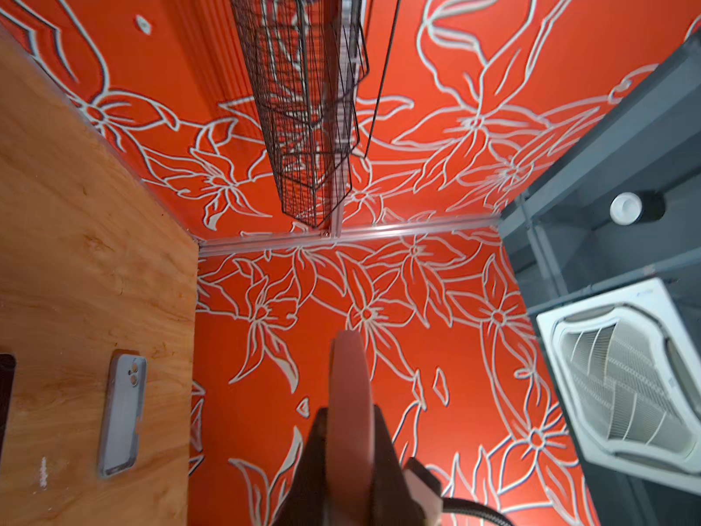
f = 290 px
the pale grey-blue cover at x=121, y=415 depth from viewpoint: 43 cm
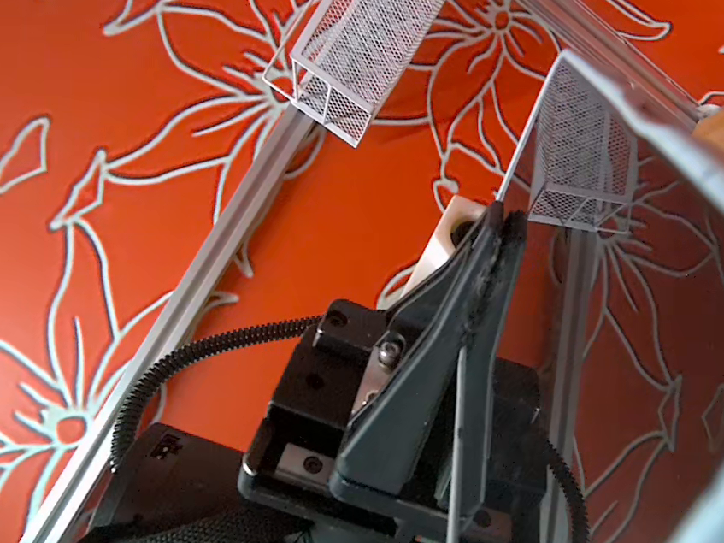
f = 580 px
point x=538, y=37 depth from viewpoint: 73 cm
